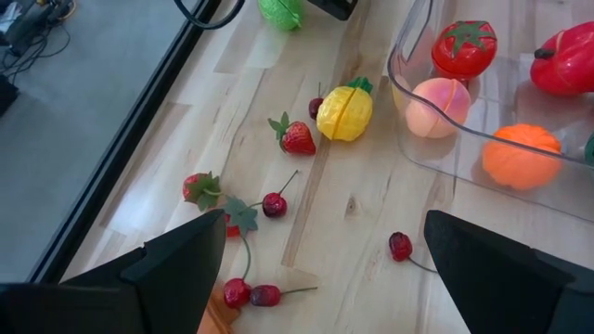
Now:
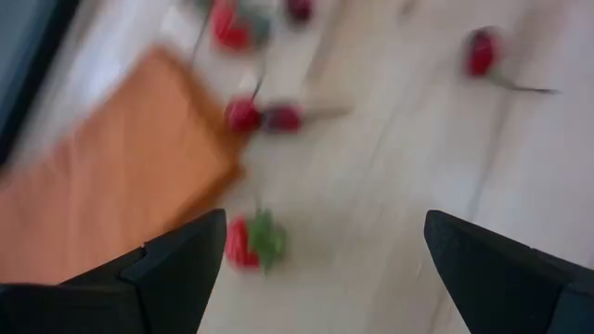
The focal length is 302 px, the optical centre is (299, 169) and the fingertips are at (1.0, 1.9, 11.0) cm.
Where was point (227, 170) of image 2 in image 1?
out of view
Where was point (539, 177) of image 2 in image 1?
out of view
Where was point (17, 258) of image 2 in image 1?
out of view
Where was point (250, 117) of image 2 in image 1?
[241, 295]
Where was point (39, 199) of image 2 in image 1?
out of view
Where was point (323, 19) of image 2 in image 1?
[293, 216]
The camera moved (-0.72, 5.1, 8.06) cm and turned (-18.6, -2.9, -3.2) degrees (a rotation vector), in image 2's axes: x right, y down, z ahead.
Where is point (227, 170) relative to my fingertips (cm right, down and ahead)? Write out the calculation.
In image 1: out of view, so can't triangulate
Estimated depth ≈ 18.3 cm
Right of the camera = (x - centre x) · depth / focal length = (227 - 299) · 18.3 / 302 = -4.4 cm
Down from the camera = (y - centre y) · depth / focal length = (170 - 169) · 18.3 / 302 = 0.1 cm
From the fingertips = (right, down, depth) - fingertips = (-4.4, 0.1, 18.3) - (1.0, 1.9, 11.0) = (-5.4, -1.8, 7.3) cm
Between the fingers? no
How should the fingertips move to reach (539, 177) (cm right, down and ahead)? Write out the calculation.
In image 1: out of view, so can't triangulate
Estimated depth ≈ 15.6 cm
Right of the camera ≈ 12.6 cm
Down from the camera ≈ 0.4 cm
From the fingertips = (right, down, depth) - fingertips = (12.6, 0.4, 15.6) - (1.0, 1.9, 11.0) = (11.6, -1.5, 4.6) cm
Between the fingers? no
